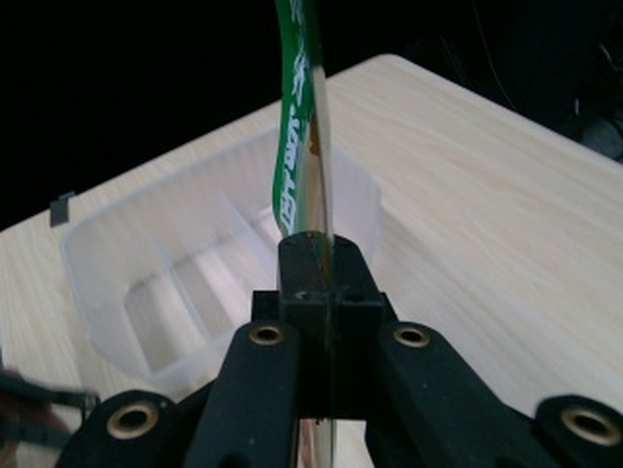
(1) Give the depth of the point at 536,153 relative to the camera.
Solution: 47.4 centimetres.
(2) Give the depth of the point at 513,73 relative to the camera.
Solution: 129.3 centimetres.
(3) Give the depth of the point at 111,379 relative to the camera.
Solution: 33.8 centimetres.
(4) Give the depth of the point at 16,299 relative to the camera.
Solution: 39.7 centimetres.
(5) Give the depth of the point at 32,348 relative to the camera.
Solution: 36.1 centimetres.
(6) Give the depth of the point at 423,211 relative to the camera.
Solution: 43.3 centimetres.
